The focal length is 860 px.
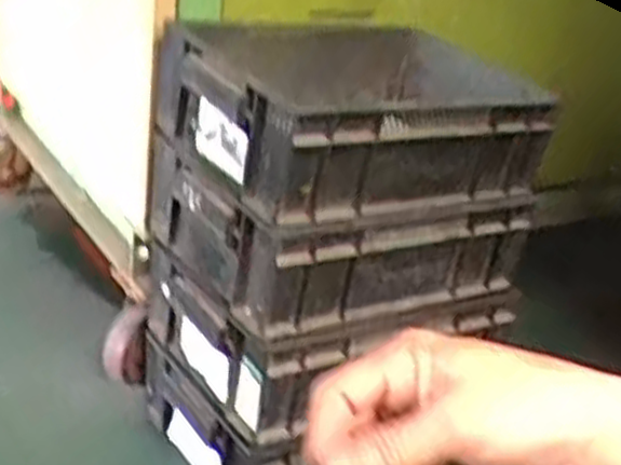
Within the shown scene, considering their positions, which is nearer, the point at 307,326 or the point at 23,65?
the point at 307,326

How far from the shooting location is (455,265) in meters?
0.90

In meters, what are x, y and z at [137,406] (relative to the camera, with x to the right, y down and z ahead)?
(-0.211, 0.212, 1.046)

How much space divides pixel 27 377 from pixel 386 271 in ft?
1.60

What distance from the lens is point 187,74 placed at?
0.82 meters

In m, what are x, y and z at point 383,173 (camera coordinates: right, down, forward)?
(0.070, -0.057, 0.823)

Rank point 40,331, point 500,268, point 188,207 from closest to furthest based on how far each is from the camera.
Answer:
point 188,207, point 500,268, point 40,331

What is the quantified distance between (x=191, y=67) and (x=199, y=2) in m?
0.15

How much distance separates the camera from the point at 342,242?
0.77 m

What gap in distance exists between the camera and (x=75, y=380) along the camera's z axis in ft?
3.44

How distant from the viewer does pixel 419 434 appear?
12.49 inches

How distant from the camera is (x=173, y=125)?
875 mm

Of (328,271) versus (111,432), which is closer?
(328,271)

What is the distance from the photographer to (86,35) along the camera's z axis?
3.585ft

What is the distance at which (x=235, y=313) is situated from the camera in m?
0.81

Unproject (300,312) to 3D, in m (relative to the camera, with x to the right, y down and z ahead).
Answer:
(-0.009, 0.074, 0.800)

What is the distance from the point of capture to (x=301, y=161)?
722 mm

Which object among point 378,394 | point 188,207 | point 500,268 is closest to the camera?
point 378,394

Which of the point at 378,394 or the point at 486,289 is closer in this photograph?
the point at 378,394

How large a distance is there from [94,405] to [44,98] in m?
0.55

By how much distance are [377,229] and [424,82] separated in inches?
11.74

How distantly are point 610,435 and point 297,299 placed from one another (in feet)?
1.60

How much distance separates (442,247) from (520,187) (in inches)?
3.97
